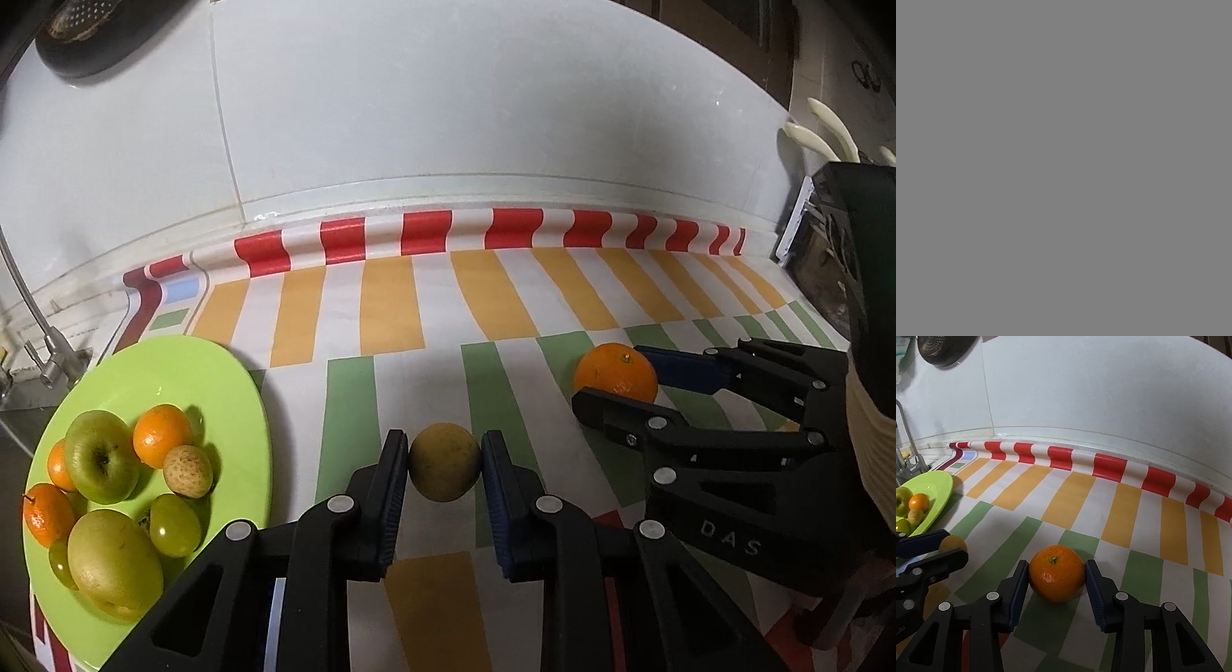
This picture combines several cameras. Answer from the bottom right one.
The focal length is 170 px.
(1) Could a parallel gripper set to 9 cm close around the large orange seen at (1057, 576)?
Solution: yes
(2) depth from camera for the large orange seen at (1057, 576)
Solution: 10.1 cm
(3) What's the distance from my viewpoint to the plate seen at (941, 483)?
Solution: 23.3 cm
